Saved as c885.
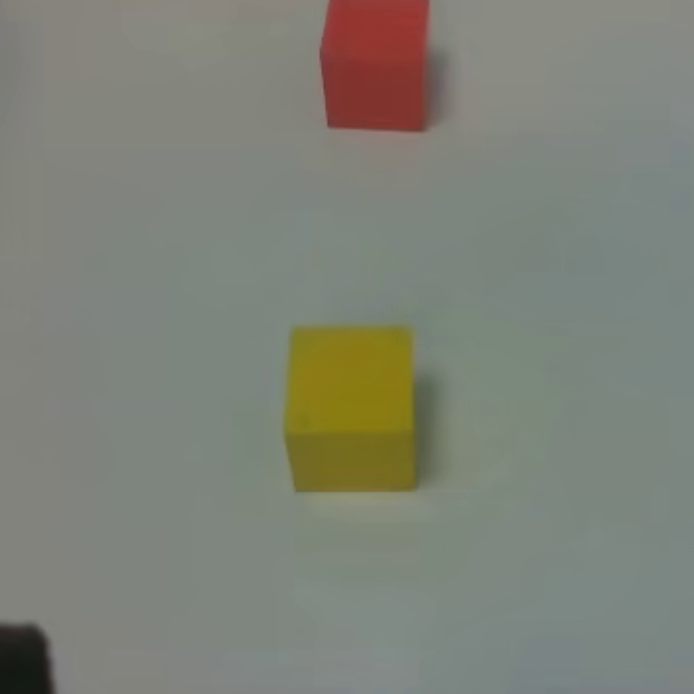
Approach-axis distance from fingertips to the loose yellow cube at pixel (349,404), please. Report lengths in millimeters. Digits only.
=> 224
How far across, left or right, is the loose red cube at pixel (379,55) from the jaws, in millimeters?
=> 8 left
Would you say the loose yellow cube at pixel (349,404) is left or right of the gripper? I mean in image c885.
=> left
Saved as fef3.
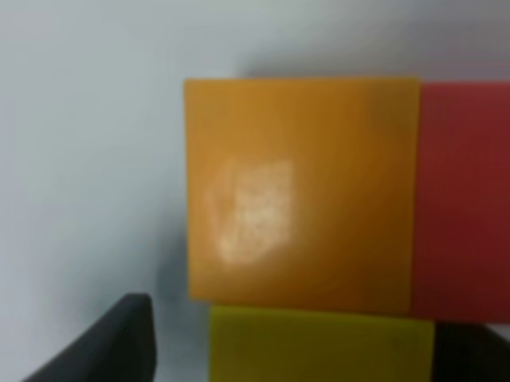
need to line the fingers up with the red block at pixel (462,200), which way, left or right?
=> right
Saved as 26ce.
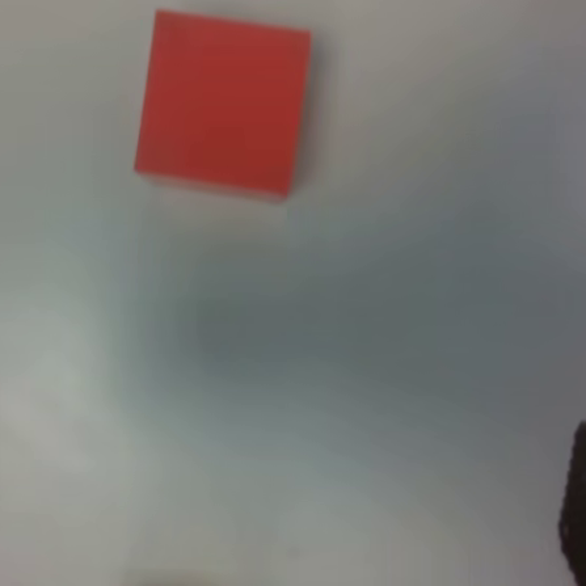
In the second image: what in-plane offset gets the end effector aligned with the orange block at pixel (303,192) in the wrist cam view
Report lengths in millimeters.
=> 6 right, then 38 up
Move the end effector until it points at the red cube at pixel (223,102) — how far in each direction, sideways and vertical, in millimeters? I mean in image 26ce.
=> 5 right, then 37 up
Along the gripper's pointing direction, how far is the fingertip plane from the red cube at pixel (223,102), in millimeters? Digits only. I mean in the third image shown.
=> 94
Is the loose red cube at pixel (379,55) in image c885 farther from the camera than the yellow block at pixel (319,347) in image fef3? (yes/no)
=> yes
